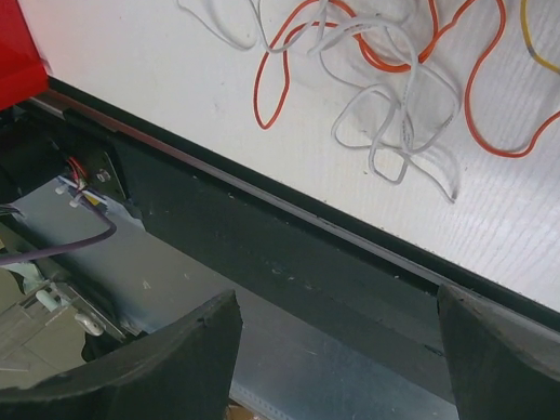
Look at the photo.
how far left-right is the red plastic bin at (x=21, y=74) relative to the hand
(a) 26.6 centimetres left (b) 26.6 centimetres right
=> (a)
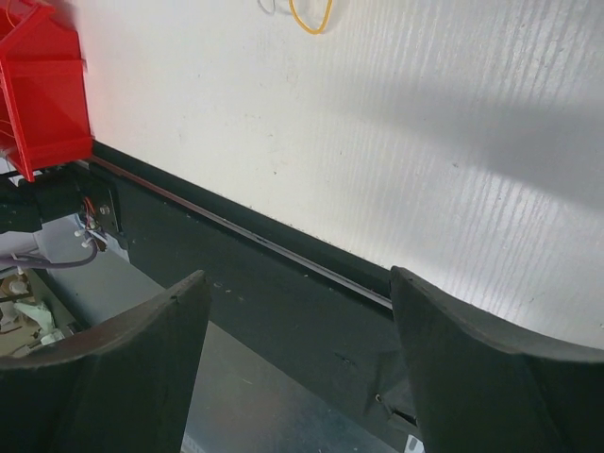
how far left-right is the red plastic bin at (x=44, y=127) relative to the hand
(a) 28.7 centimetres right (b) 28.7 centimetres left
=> (b)
